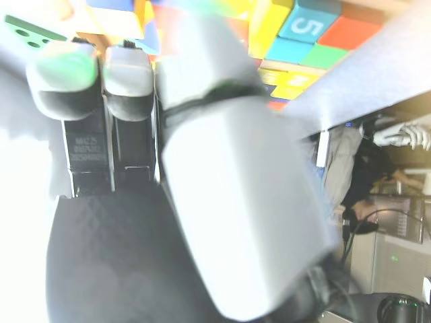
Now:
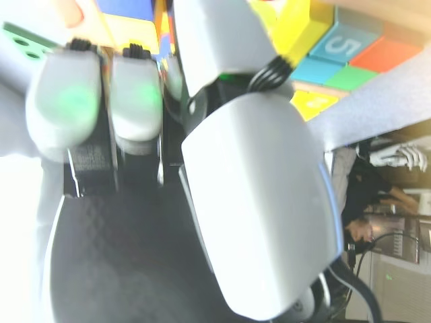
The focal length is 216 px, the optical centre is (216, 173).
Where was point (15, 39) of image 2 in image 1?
[16, 30]
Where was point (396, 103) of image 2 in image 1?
[382, 80]
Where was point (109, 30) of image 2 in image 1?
[97, 21]
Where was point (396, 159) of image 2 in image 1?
[400, 139]
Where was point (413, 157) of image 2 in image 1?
[416, 136]
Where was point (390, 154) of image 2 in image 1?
[393, 133]
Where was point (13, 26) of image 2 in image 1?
[14, 19]
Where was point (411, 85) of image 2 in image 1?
[392, 61]
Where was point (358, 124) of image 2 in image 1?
[349, 101]
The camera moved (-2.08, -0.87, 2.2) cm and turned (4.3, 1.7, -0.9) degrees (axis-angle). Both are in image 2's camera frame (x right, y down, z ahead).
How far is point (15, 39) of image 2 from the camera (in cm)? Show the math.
Match in image 1: (16, 30)
Lens distortion: too large to triangulate
Estimated depth ≈ 19.9 cm
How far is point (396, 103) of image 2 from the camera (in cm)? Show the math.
Match in image 1: (382, 80)
Lens distortion: too large to triangulate
Estimated depth ≈ 27.5 cm
